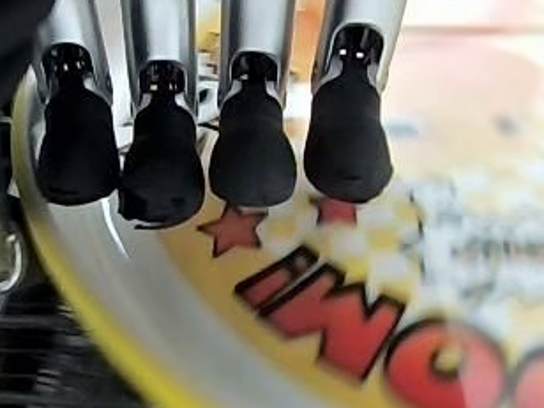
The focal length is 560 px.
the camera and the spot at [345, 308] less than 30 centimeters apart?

Yep.

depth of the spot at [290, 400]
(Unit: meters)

Close to 0.119 meters.

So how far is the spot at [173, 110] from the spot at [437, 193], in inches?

Looks like 2.9 inches.

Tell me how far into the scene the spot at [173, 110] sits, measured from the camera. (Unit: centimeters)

Looks like 12.6 centimeters.

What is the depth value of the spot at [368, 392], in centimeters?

About 12.0 centimeters.

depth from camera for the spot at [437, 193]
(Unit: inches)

6.0 inches or so.

